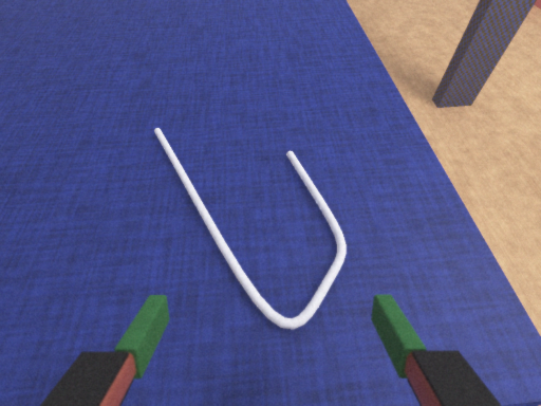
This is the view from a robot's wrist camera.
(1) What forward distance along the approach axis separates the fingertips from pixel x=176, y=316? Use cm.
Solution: 5.4 cm
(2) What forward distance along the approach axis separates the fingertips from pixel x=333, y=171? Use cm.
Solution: 15.5 cm
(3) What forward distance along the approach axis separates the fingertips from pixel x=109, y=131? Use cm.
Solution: 20.9 cm
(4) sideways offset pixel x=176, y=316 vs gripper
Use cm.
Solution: 6.4 cm to the left
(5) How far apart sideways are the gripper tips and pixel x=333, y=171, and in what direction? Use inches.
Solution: 2.3 in to the right
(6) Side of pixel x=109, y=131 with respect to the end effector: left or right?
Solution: Left
